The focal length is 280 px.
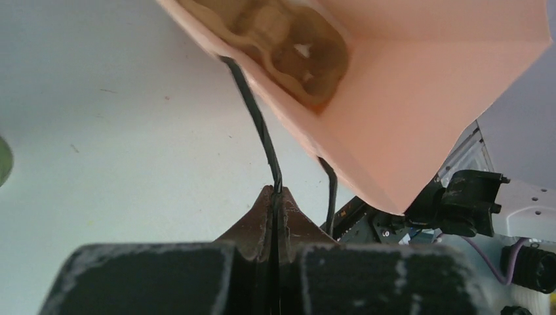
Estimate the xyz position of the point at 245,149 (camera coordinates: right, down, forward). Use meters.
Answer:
(-0.044, -0.012, 0.365)

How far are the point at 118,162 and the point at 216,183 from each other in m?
0.107

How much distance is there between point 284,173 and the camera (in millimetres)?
391

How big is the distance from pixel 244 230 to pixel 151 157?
0.844 ft

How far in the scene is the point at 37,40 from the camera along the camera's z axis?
267mm

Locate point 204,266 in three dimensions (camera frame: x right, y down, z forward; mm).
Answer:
(-9, 12, 32)

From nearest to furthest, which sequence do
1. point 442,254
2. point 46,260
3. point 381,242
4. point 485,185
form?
point 442,254, point 46,260, point 485,185, point 381,242

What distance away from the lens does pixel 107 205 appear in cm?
28.5

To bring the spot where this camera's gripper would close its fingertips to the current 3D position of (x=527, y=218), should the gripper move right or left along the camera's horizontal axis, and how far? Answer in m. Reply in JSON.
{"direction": "right", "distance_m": 0.302}

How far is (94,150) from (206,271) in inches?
12.15

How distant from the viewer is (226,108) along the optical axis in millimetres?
356

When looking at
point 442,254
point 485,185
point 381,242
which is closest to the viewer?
point 442,254

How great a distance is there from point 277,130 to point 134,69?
187 mm

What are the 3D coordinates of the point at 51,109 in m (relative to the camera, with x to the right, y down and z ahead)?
(-0.219, -0.047, 0.268)

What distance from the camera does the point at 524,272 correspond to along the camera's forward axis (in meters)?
0.611

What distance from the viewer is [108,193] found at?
11.25 inches

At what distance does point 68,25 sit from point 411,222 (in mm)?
535

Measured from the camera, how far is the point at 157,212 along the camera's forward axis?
307 millimetres

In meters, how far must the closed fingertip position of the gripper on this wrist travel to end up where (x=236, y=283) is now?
0.112

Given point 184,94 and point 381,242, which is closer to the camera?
point 184,94

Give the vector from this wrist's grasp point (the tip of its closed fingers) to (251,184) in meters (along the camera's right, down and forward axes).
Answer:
(-0.035, 0.016, 0.216)

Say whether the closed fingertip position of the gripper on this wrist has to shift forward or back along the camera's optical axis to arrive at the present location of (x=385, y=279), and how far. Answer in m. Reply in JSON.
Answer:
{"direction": "back", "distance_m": 0.118}

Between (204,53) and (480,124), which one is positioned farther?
(480,124)

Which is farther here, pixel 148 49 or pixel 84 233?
pixel 148 49

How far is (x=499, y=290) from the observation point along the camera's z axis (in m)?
0.641

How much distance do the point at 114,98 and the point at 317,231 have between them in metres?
0.292

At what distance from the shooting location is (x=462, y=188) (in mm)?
403
